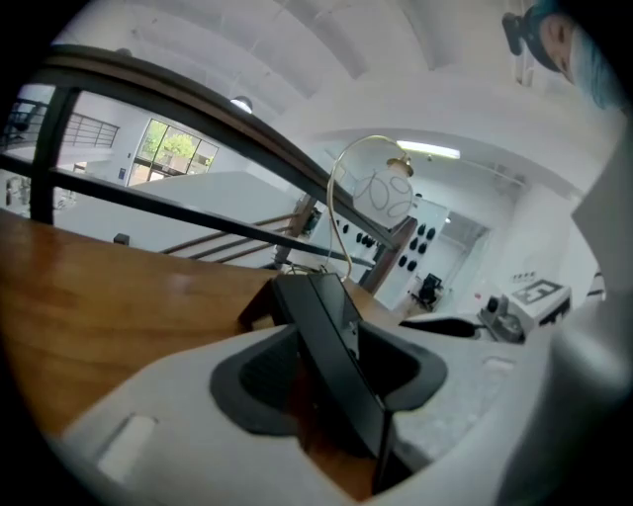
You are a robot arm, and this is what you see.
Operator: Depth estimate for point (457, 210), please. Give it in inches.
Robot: Approximately 96.4 inches.
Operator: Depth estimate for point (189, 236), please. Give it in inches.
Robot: Approximately 53.2 inches.
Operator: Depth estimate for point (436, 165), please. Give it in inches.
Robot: Approximately 108.1 inches.
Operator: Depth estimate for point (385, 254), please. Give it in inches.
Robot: Approximately 47.1 inches.
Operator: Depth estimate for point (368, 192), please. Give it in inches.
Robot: Approximately 11.2 inches.
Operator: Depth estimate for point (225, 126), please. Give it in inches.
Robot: Approximately 8.0 inches.
